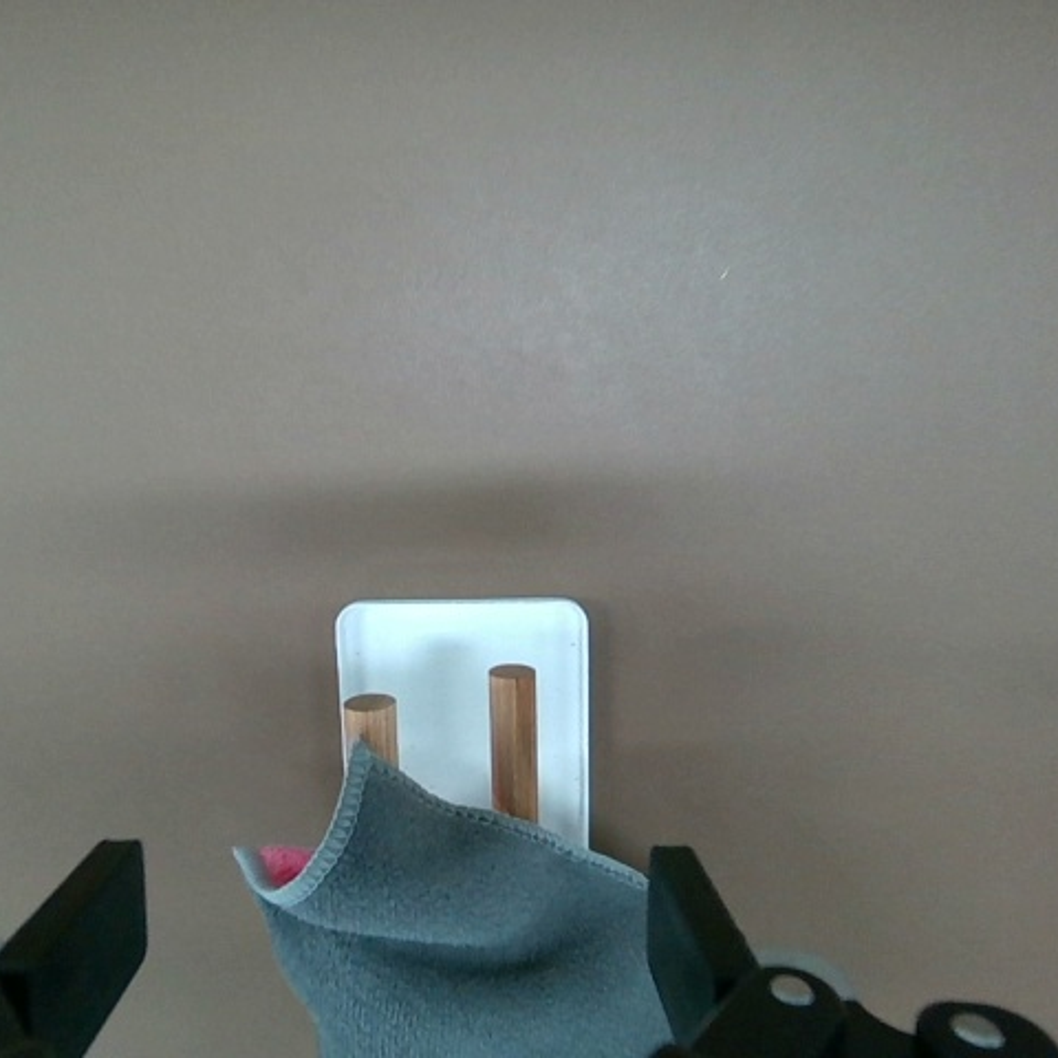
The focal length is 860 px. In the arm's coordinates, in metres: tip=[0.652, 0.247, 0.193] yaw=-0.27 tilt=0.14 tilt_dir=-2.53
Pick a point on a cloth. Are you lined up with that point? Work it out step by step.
Cloth: pixel (444, 931)
Going straight down, the gripper lands at: (470, 596)
Gap right in the picture ~ 0.002 m
Gap up in the picture ~ -0.059 m
Picture right, in the arm's axes = (cos(yaw), sin(yaw)) = (cos(-0.27), sin(-0.27)) = (0.964, -0.267)
Picture up, in the arm's axes = (-sin(yaw), cos(yaw)) = (0.267, 0.964)
Move = gap right * picture right + gap up * picture up = 0.002 * (0.964, -0.267) + (-0.059) * (0.267, 0.964) = (-0.014, -0.057) m
Goal = tip + move = (0.652, 0.247) + (-0.014, -0.057) = (0.638, 0.190) m
Length of the move = sqrt((-0.014)**2 + (-0.057)**2) = 0.059 m
Lined up (within 0.02 m)? 0.059 >= 0.02, so no
